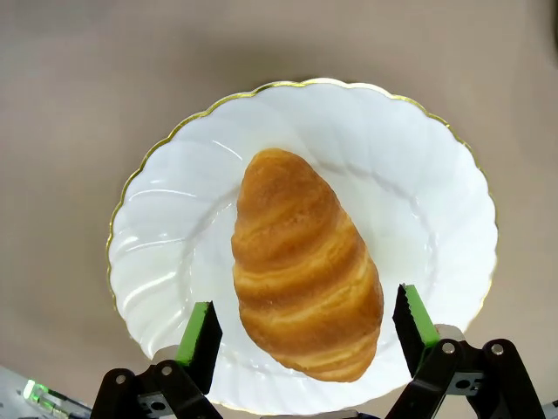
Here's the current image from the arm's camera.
Work out how far the bread near (303, 268) is from the camera's viewpoint. The depth is 12.3 centimetres.
So how far is the bread near (303, 268) from the spot at pixel (123, 392)? approx 8.0 centimetres
Looking at this photo, what's the depth of the spot at pixel (510, 356)? 7.7 centimetres or so.
What's the z-distance of the spot at pixel (262, 88) from the camera? 12.0 centimetres or so.
